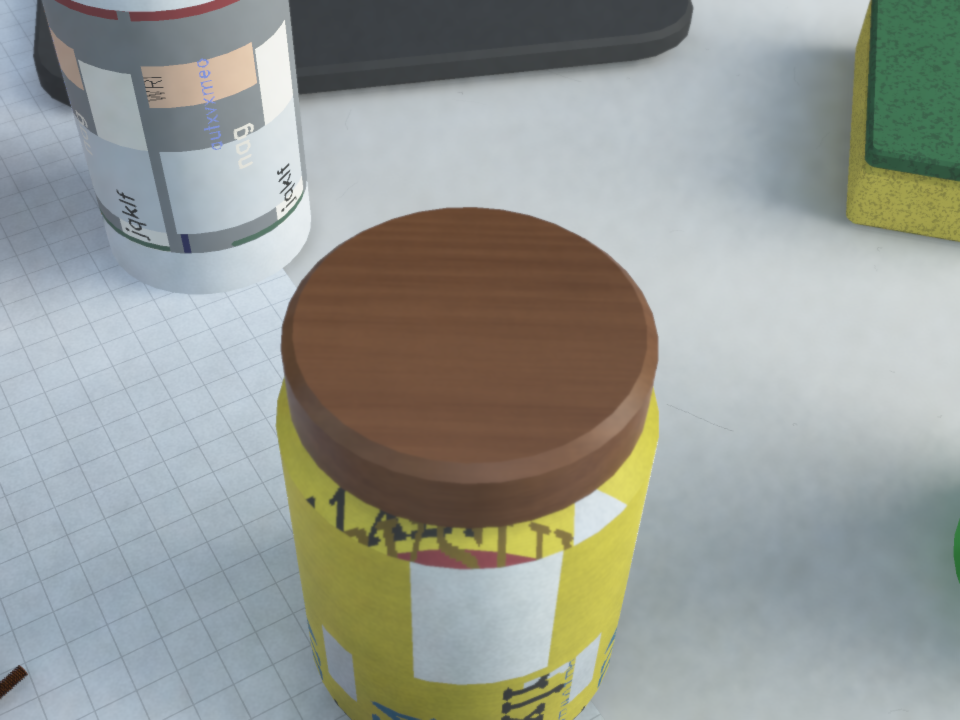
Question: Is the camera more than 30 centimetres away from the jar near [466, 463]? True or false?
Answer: False

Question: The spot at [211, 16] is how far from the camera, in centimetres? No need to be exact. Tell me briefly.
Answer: Roughly 26 centimetres from the viewpoint.

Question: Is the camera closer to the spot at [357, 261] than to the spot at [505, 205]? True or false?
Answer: True

